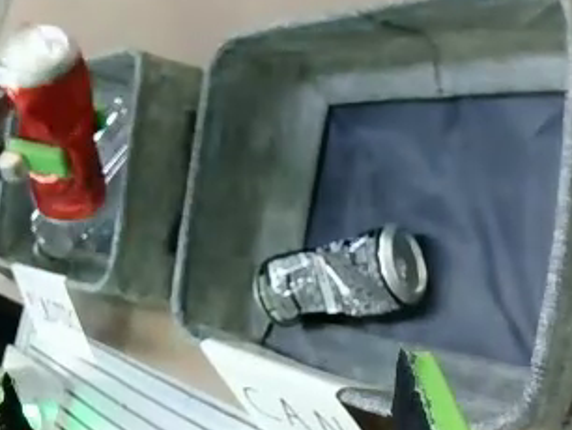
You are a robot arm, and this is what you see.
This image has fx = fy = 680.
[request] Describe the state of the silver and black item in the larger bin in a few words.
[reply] crushed, lying on its side
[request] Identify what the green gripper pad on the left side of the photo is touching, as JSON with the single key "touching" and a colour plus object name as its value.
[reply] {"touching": "red can"}
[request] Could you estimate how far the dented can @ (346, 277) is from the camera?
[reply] Close to 0.432 meters.
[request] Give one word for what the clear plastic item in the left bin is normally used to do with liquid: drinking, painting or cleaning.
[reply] Drinking
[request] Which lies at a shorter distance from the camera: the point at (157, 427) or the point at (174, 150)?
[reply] The closer one is the point at (174, 150).
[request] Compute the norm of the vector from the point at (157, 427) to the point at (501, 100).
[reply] ~0.597 meters
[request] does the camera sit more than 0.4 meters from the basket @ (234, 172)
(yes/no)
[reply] Yes
